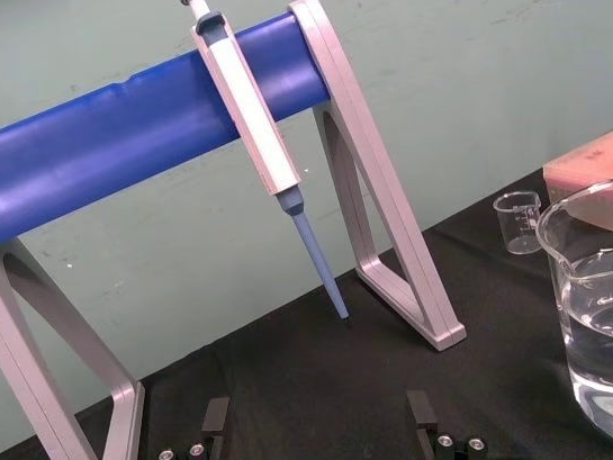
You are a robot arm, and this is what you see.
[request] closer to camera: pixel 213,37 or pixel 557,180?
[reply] Pixel 213,37
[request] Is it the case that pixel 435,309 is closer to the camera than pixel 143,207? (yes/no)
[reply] Yes
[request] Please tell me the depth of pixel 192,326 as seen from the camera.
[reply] Approximately 73.1 cm
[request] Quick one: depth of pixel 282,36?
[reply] Approximately 29.0 cm
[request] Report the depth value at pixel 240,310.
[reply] Approximately 74.9 cm
